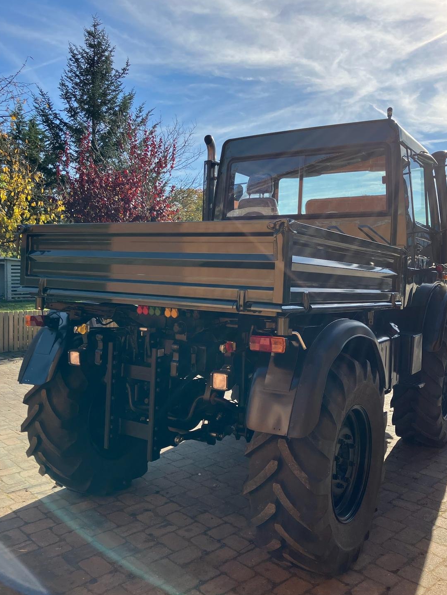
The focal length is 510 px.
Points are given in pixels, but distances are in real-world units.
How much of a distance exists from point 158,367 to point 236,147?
2.82 metres

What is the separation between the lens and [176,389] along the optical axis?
3523 millimetres

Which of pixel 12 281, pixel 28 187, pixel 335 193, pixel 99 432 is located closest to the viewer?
pixel 99 432

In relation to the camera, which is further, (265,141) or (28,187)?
(28,187)

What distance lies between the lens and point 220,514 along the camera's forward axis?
3699 millimetres

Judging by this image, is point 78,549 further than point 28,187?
No

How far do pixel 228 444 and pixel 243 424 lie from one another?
204cm

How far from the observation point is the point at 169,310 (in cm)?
300

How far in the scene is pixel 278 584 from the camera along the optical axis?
2.86 m

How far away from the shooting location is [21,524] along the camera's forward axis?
3452mm

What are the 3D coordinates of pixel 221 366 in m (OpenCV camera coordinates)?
(-0.01, 0.44, 3.20)

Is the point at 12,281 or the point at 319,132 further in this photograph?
the point at 12,281

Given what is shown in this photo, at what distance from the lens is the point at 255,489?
276cm

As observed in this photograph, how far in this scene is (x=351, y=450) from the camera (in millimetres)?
3309

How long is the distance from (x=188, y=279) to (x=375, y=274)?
4.80 ft

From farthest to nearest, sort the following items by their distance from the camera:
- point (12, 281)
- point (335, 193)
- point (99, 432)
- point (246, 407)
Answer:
point (12, 281) > point (335, 193) > point (99, 432) > point (246, 407)

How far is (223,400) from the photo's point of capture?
329 centimetres

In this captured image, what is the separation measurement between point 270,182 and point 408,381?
2.31 meters

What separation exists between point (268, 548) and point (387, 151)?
324 centimetres

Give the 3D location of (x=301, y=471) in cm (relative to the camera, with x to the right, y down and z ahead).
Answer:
(41, 92, 267)

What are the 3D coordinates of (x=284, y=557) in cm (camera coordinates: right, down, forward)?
(34, 143, 279)

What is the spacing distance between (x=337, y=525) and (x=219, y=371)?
3.62ft

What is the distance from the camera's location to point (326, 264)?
2882 mm
